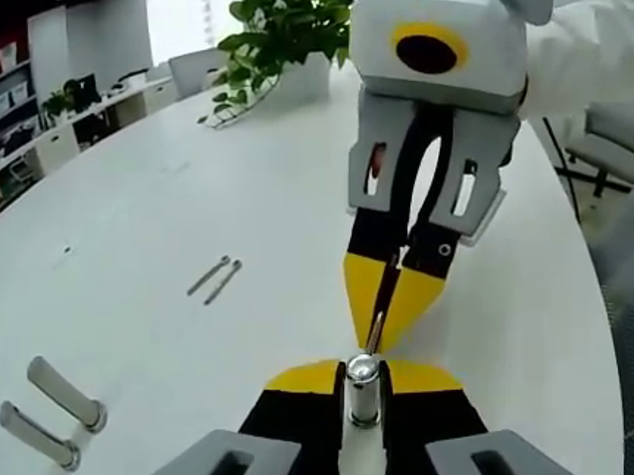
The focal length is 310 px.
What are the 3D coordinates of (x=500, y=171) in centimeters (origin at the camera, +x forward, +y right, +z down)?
(36.9, 25.2, -9.1)

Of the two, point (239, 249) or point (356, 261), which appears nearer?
point (356, 261)

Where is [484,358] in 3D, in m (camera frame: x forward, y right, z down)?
(0.171, 0.107, 0.081)

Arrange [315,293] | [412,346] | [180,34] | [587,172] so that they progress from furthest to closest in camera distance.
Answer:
[180,34] > [587,172] > [315,293] > [412,346]

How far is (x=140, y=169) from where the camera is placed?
20.05 inches

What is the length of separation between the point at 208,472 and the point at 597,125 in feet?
7.596

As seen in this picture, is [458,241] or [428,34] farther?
[458,241]

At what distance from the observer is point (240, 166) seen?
1.465ft

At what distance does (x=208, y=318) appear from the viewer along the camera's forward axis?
0.227m

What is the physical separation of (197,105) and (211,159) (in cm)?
57.9

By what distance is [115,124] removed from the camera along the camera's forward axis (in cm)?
288.8

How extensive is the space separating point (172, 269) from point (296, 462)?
10.18 inches

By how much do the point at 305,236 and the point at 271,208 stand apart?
68mm

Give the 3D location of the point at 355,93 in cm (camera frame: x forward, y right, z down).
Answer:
(79.3, 9.8, -40.0)

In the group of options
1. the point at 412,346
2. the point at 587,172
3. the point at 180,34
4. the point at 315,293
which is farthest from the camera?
the point at 180,34

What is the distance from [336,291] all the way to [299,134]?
14.99 inches

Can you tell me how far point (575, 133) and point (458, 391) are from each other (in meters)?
2.049

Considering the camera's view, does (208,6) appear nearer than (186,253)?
No

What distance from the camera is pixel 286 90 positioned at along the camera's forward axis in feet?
2.439

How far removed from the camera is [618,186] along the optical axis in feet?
5.058

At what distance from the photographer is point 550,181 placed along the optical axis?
0.337 meters

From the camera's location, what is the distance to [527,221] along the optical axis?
10.81 inches

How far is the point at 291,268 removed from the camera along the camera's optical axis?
10.36 inches
